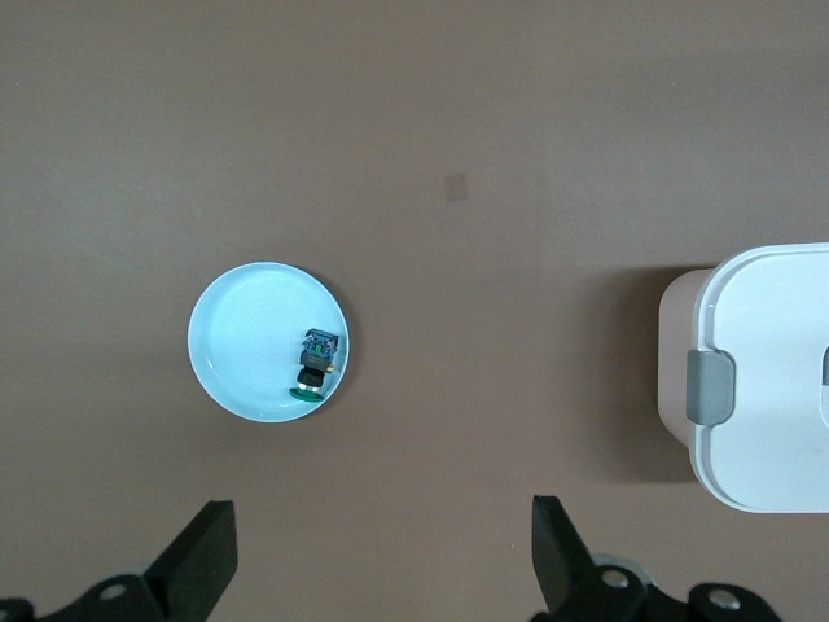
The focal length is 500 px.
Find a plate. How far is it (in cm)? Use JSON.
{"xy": [251, 320], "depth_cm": 58.2}
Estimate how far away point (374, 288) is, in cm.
57.8
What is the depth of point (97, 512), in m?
0.61
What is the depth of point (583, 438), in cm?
59.3
